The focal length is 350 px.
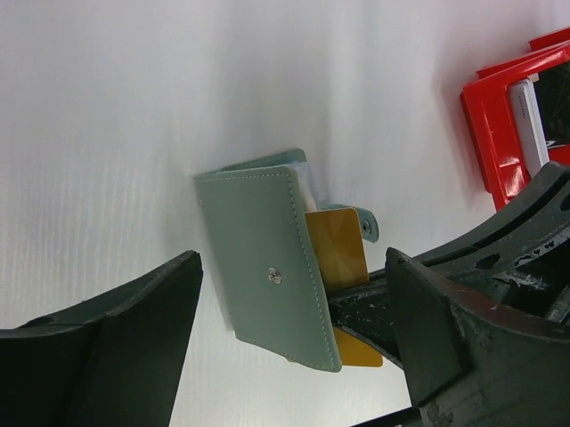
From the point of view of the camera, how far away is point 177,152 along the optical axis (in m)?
0.197

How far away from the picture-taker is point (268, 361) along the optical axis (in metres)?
0.234

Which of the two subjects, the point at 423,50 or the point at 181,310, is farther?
the point at 423,50

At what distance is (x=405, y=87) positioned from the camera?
274 mm

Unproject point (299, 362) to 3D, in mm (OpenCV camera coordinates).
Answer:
(5, 77, 180)

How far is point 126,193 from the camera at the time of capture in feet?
0.611

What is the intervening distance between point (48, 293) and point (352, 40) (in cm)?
24.5

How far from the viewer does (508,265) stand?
0.119 metres

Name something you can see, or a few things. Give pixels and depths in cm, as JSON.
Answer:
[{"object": "white bench", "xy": [134, 107], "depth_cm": 18.5}]

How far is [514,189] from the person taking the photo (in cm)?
29.1

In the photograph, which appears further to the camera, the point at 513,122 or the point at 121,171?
the point at 513,122

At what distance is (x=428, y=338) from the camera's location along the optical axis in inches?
3.87

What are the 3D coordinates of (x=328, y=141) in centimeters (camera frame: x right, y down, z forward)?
(2.7, -5.1, 24.4)

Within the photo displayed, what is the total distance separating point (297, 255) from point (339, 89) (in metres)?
0.141

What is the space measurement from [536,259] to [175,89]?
188mm

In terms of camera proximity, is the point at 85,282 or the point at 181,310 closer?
the point at 181,310

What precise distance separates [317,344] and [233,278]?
6.3 cm

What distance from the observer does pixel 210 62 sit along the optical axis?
20.2 cm
